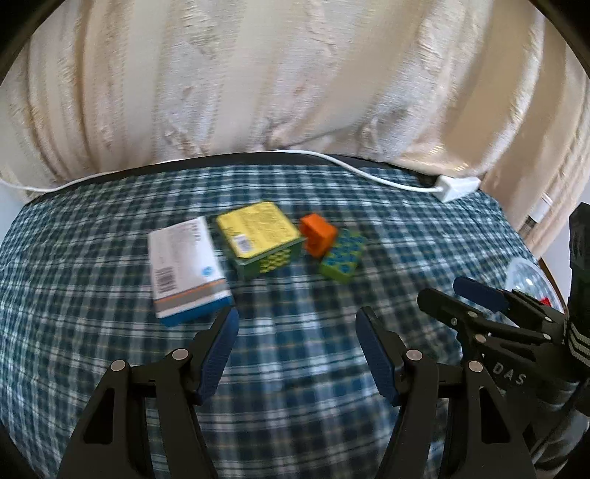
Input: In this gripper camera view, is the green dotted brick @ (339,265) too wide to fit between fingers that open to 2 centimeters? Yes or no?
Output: Yes.
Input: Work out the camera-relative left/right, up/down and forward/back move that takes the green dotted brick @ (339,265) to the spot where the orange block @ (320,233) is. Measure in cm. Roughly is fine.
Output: Left 2 centimeters, up 3 centimeters and forward 0 centimeters.
